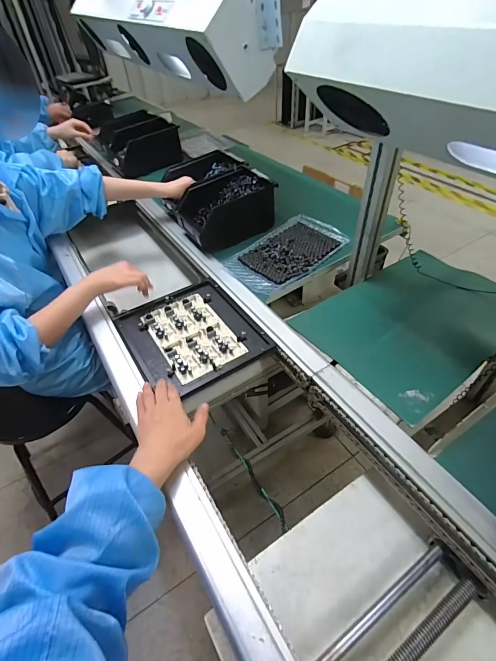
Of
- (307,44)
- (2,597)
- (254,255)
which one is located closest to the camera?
(2,597)

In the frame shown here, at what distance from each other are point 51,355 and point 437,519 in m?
0.82

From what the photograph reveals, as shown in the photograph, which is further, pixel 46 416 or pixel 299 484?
pixel 299 484

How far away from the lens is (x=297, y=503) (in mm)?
1099

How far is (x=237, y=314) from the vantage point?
0.70 m

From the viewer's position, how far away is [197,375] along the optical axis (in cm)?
60.5

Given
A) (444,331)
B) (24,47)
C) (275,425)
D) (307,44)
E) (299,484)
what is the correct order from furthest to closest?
1. (24,47)
2. (275,425)
3. (299,484)
4. (444,331)
5. (307,44)

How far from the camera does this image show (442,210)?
7.647 feet

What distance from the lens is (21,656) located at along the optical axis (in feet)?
0.84

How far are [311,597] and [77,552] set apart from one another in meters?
0.31

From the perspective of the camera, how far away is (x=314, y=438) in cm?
118.8

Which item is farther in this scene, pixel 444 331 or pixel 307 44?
pixel 444 331

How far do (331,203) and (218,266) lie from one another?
1.603ft

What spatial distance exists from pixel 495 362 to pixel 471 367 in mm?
43

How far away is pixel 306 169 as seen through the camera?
1.54m

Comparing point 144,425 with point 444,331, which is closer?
point 144,425

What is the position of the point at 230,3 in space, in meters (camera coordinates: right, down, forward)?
(-0.031, -0.566, 0.597)

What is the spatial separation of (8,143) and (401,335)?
1329 mm

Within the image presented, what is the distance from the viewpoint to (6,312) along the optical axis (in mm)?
596

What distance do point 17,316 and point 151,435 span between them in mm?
336

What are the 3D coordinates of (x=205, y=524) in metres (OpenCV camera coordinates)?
(-0.054, 0.243, 0.432)

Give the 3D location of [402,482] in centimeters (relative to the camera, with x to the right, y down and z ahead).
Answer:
(21.4, 20.9, 47.6)

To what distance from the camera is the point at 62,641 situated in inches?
10.56
